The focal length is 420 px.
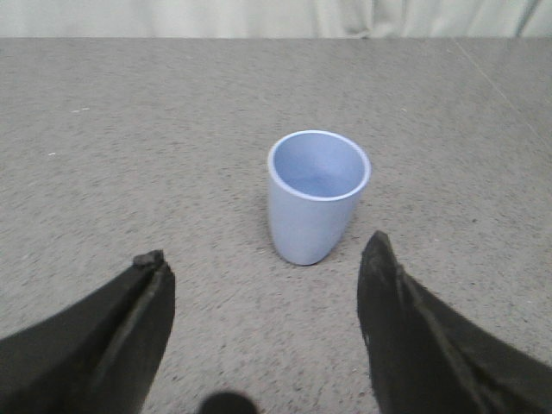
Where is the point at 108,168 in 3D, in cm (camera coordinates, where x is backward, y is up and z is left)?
(-45.3, 2.1, 18.0)

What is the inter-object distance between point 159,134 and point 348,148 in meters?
0.248

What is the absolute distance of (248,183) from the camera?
45.3 cm

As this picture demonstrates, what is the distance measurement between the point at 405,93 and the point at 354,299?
0.342 meters

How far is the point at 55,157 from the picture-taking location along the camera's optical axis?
1.505ft

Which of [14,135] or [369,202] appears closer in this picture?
[369,202]

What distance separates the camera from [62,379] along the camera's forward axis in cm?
6.5

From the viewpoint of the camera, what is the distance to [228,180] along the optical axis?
454 mm

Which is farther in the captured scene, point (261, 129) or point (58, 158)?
point (261, 129)

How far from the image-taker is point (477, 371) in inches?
2.72

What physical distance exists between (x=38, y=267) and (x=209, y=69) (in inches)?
13.81

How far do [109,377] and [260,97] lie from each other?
1.666ft

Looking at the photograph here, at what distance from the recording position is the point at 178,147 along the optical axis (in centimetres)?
48.5

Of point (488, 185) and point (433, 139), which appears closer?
point (488, 185)

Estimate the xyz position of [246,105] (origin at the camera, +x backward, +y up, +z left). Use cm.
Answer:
(-55.0, 10.7, 4.0)

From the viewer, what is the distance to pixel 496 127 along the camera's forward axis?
55.4cm

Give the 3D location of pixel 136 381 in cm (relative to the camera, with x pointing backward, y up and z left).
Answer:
(-9.2, -4.2, 3.0)

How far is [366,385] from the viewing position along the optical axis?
12.51 inches

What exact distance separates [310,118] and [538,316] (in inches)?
12.64

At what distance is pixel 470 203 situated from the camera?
1.489 ft

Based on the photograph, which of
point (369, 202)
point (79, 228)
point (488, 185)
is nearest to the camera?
point (79, 228)

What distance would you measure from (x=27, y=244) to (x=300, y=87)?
1.245 ft

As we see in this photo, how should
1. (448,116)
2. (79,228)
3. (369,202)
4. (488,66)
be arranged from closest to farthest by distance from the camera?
(79,228), (369,202), (448,116), (488,66)
